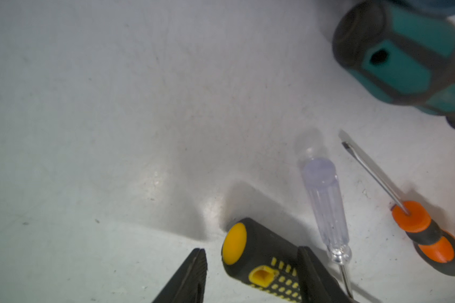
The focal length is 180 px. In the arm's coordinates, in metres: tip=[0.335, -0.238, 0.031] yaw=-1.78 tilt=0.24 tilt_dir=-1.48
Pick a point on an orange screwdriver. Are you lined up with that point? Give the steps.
Orange screwdriver: at (439, 249)
Where the gripper would land: (246, 254)
Offset right in the image ≈ 0.130 m
Offset up in the image ≈ -0.019 m, ignoring height (the point only appears above the landing spot because of the viewpoint)
Image right, in the arm's axes = (cos(yaw), sin(yaw)) = (cos(-1.78), sin(-1.78)) = (-0.208, -0.978)
Image up, in the arm's axes = (-sin(yaw), cos(yaw)) = (0.978, -0.208)
Move = offset right × image right + offset up × image up = 0.130 × (-0.208, -0.978) + (-0.019) × (0.978, -0.208) = (-0.046, -0.123) m
Target = tip + move = (0.335, -0.238) + (-0.046, -0.123) = (0.289, -0.361) m
Distance to move = √((-0.046)² + (-0.123)²) = 0.131 m
Lined up (within 0.02 m)? 0.131 ≥ 0.02, so no
